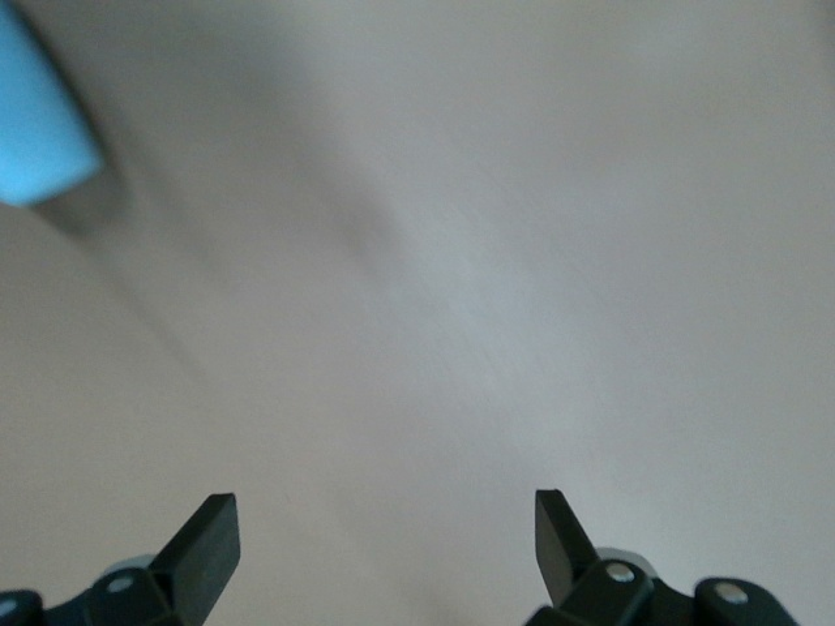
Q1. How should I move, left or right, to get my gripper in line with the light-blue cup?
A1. left

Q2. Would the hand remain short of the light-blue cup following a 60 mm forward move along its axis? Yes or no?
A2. Yes

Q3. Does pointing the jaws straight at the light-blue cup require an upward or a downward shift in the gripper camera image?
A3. up

